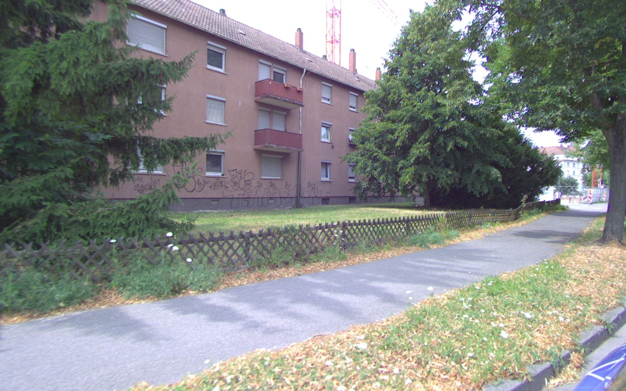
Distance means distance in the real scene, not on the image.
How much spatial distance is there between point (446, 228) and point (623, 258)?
12.5ft

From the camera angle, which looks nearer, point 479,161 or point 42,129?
point 42,129

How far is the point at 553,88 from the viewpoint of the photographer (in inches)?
354

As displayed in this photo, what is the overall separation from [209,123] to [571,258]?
16595mm

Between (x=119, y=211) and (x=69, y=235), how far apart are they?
78 cm

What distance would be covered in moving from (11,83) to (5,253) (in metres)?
2.21

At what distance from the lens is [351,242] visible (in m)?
7.84

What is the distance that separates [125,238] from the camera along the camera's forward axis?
4888 millimetres

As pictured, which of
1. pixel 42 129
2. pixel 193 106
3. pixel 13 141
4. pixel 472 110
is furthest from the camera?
pixel 472 110

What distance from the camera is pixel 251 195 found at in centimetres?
2186

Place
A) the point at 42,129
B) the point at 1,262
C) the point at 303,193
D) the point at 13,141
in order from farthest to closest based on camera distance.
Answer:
the point at 303,193, the point at 42,129, the point at 13,141, the point at 1,262

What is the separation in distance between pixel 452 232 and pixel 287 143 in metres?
13.8

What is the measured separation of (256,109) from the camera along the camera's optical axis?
2199 centimetres

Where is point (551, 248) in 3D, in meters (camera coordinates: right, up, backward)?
(5.81, -1.24, -9.40)

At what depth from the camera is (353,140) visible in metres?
24.2

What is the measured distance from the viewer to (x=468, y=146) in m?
24.0

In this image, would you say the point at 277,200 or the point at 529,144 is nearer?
the point at 277,200

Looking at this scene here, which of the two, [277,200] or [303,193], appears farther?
[303,193]

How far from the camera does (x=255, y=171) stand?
22.1 metres

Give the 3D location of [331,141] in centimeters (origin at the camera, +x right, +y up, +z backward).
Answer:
(138, 382, -2776)

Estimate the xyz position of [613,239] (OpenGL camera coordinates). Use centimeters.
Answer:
(753, -106, -973)

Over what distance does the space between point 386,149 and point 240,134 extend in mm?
8605

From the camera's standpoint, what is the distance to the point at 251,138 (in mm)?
21782
